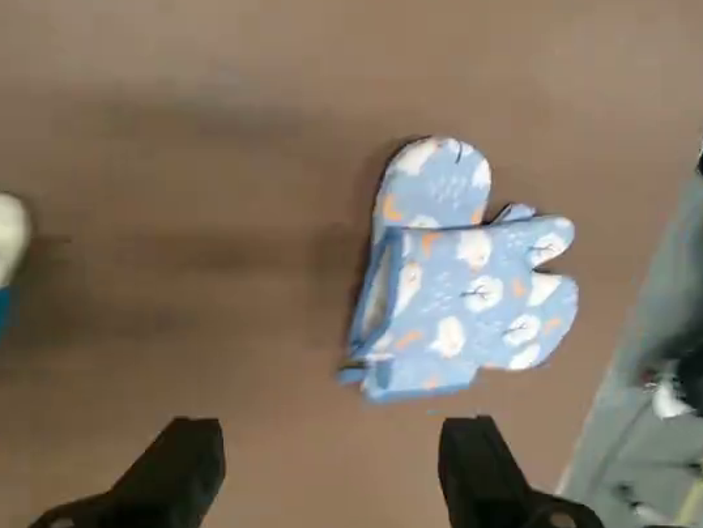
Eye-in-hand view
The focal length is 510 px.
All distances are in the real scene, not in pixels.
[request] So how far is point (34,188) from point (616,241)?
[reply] 55.2 centimeters.
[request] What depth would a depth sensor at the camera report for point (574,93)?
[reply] 46.3 centimeters.
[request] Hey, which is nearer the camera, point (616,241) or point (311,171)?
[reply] Point (311,171).
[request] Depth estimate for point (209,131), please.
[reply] 37.6 centimeters.
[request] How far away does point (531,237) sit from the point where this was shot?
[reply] 48.2 centimeters.
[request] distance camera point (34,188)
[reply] 35.4 centimeters.
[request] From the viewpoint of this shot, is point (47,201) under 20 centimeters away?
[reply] Nope.
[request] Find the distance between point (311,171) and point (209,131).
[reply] 8.4 centimeters.
